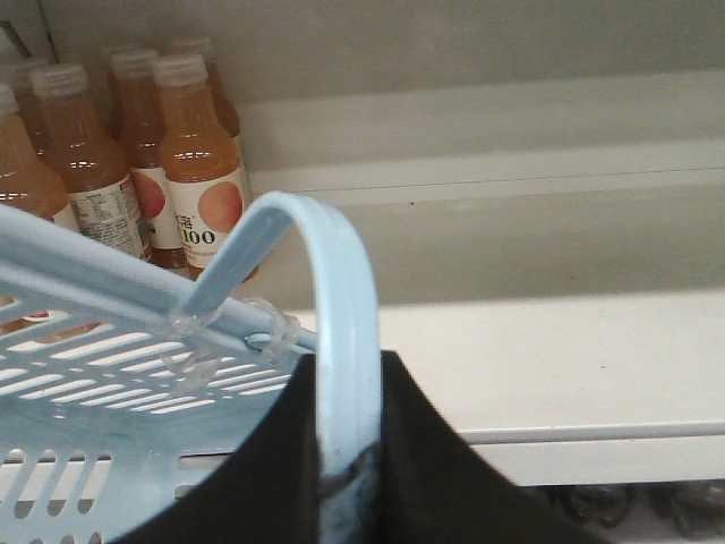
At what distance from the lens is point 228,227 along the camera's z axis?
0.48 m

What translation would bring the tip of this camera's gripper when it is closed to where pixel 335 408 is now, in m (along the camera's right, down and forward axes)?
(-0.003, -0.005, -0.033)

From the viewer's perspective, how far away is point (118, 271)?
121 mm

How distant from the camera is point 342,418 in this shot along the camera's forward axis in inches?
3.45

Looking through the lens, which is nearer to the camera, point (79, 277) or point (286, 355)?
point (79, 277)

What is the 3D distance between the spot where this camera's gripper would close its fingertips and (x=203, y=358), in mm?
63

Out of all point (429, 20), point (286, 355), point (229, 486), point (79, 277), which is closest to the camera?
point (229, 486)

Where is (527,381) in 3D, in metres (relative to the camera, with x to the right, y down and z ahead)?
(0.122, 0.092, 0.391)

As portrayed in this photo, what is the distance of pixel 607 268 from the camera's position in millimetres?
516

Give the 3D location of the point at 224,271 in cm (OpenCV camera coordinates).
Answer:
(-2.9, 0.5, 12.8)

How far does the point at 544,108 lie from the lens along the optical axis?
23.37 inches

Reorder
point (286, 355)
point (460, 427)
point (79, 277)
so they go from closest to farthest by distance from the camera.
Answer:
point (79, 277)
point (286, 355)
point (460, 427)

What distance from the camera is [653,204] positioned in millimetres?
623

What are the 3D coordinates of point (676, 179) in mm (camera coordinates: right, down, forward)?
(358, -77, 621)

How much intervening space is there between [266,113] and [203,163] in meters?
0.17

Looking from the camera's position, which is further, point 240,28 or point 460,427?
point 240,28

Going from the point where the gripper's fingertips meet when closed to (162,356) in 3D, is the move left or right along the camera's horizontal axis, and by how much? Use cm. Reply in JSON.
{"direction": "left", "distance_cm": 6.0}

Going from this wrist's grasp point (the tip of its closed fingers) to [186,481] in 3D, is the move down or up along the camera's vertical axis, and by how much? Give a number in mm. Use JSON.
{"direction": "down", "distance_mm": 97}

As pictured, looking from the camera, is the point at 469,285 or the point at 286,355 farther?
the point at 469,285

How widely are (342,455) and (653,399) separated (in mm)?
355

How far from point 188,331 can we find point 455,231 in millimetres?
478

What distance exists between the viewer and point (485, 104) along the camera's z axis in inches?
23.47

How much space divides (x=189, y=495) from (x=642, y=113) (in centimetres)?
63.8

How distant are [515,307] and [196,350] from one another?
1.193 feet

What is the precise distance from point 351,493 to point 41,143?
0.45 m

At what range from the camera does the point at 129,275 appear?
12.3 cm

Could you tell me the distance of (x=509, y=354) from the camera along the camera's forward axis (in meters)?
0.42
